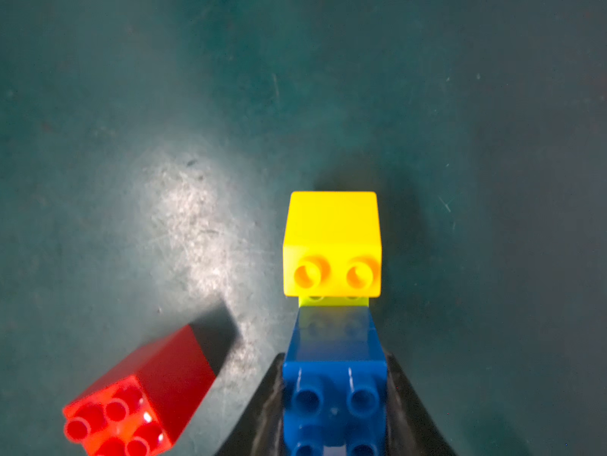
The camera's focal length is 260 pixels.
depth of the spot at 269,297
=> 13.7 centimetres
checking depth order, the spot at 398,401 or the spot at 123,21 nearer the camera?
=> the spot at 398,401
What depth would a depth sensor at the camera report for the spot at 92,188?
=> 13.7 centimetres
The spot at 269,297 to the spot at 398,401, how far?
=> 8.0 centimetres
What's the depth to the spot at 414,279?
=> 13.2 centimetres
How far off is the spot at 529,51 from whoever took this picture?
=> 11.7 centimetres
Work out how far the spot at 310,358 is from the camera's viewpoint.
=> 7.8 centimetres
Find the distance between the spot at 123,21 and the spot at 310,358.
=> 16.3 centimetres
